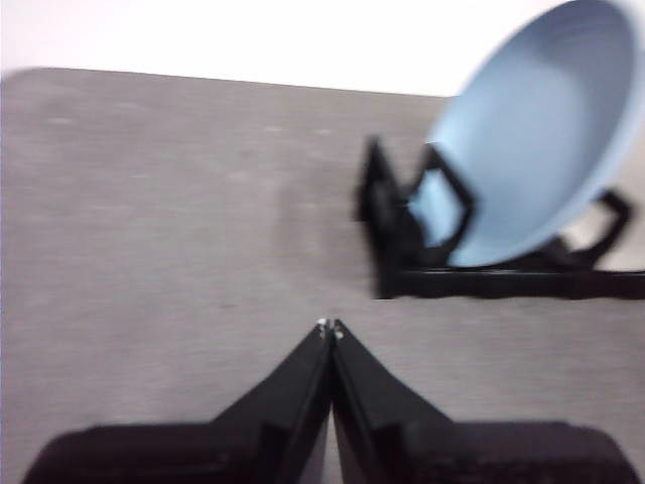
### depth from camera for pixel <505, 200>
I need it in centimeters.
approx. 34.2 cm

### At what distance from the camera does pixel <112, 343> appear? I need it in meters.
approx. 0.262 m

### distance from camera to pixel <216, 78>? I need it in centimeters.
approx. 71.3 cm

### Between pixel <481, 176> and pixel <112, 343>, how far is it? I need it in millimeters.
approx. 295 mm

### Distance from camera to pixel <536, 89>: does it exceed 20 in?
no

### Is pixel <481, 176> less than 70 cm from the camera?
yes

